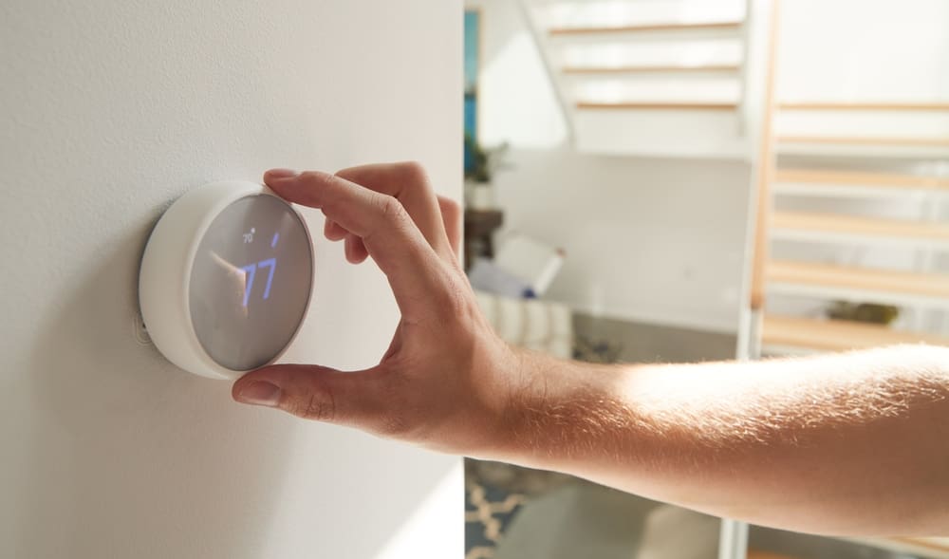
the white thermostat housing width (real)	82 mm
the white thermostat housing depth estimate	394 mm
